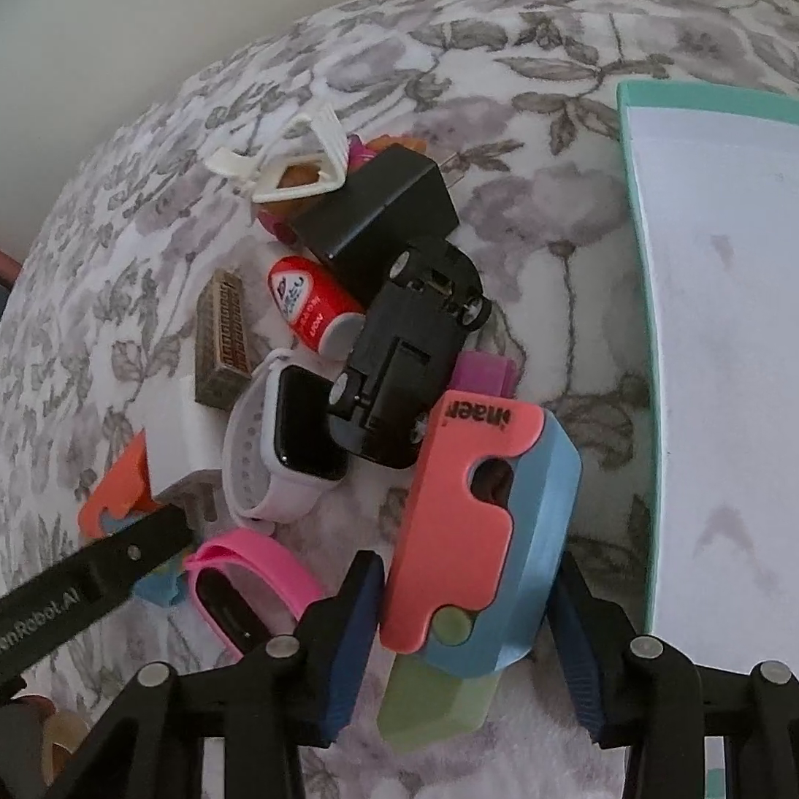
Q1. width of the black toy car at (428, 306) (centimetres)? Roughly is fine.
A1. 3 centimetres

